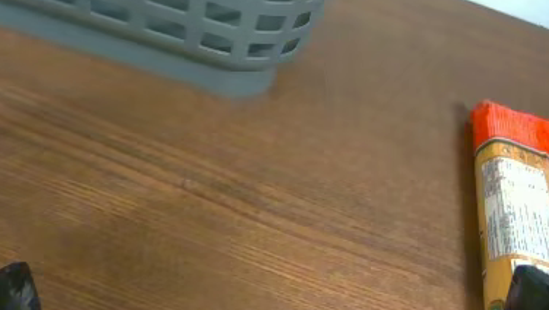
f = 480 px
> Estimate the real-world distance between the surface at (302, 108) and the surface at (270, 285). Tell me briefly.
Approximately 14.5 cm.
> How far from the camera would you say the surface at (118, 35) is? Tell me briefly.
About 31.6 cm from the camera.
> Where along the depth axis is the surface at (136, 291), counting from the camera? Tell me briefly.
About 23.7 cm from the camera.
> The surface at (302, 108) is how far from the camera? Tell me briefly.
Estimated at 35.6 cm.
